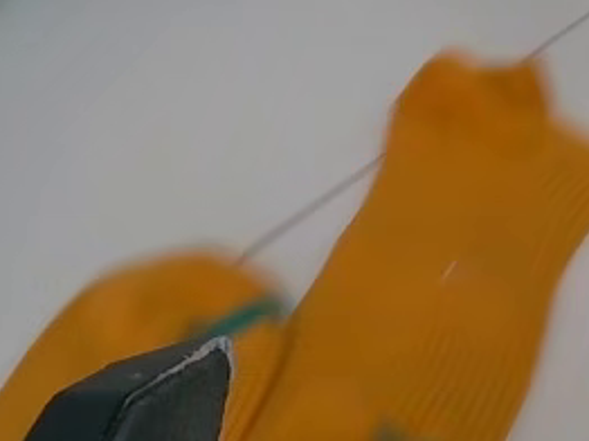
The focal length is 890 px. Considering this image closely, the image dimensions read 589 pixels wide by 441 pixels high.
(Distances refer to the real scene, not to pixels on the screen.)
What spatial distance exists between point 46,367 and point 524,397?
0.146m

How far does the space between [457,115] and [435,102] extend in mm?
13

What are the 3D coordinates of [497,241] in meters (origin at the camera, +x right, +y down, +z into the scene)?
(0.067, 0.007, 0.286)

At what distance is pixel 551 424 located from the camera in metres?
0.236

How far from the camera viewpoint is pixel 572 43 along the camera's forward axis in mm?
377

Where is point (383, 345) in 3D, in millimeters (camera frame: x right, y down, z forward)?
(26, 37, 262)

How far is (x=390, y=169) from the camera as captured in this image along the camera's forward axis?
1.086 feet

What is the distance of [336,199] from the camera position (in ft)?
1.072

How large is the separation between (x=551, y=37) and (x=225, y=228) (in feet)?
0.560

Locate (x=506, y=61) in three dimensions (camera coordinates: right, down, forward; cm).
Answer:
(9.0, -6.8, 37.3)

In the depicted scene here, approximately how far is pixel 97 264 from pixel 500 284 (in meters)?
0.140

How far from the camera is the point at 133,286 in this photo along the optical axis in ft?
0.975

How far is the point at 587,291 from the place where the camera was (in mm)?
271

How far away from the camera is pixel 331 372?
0.260 metres

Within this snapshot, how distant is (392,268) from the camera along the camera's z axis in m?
0.286

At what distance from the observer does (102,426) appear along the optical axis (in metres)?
0.074

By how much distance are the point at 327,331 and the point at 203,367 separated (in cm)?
18.1

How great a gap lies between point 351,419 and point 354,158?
4.93 inches
